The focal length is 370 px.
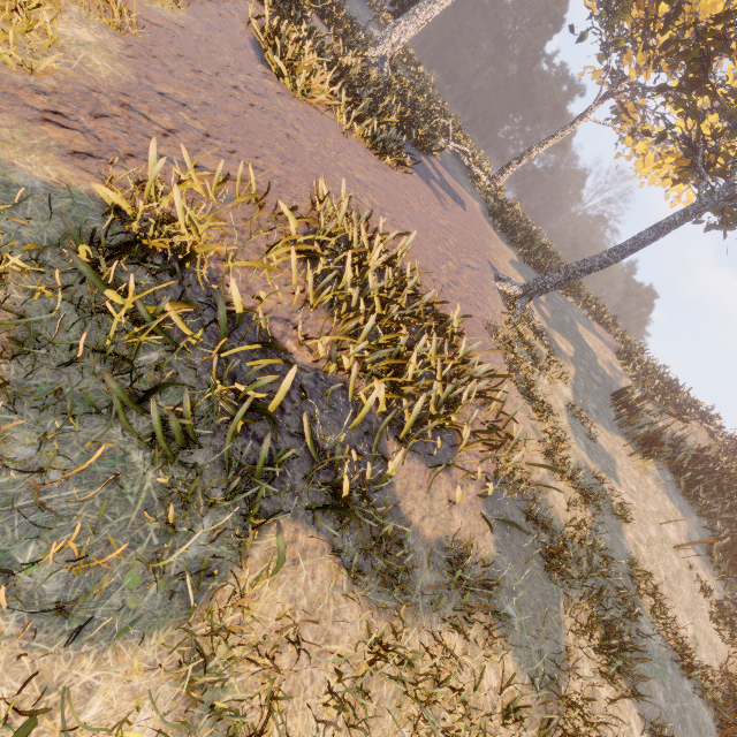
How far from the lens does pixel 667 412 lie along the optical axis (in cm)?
1973

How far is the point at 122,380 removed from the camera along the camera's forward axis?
3393 mm

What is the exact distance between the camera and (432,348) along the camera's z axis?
22.0 feet

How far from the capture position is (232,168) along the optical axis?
6.54m

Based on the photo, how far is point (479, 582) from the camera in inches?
203

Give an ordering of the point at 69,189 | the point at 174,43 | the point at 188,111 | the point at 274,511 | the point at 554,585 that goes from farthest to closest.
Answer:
the point at 174,43, the point at 188,111, the point at 554,585, the point at 69,189, the point at 274,511

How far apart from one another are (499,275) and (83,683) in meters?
16.2

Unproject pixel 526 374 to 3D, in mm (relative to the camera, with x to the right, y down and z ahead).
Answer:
(4659, 186, 10844)

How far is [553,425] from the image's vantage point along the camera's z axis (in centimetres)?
1030

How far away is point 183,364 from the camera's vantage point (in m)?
3.85

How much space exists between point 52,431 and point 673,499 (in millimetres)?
17147

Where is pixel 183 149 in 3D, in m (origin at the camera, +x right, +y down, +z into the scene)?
(-2.57, -3.05, 5.12)

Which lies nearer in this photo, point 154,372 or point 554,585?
point 154,372

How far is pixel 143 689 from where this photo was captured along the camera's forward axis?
8.06 ft

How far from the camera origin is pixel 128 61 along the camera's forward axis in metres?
6.62

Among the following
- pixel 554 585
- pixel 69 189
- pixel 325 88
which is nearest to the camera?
pixel 69 189

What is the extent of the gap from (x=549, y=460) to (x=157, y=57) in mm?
12118

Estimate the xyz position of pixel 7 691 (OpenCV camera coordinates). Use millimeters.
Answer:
(-2049, 1834, 2092)

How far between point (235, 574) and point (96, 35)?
356 inches

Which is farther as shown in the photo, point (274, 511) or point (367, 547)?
point (367, 547)

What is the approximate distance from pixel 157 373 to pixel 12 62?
4709mm

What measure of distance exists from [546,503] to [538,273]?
18.1 m
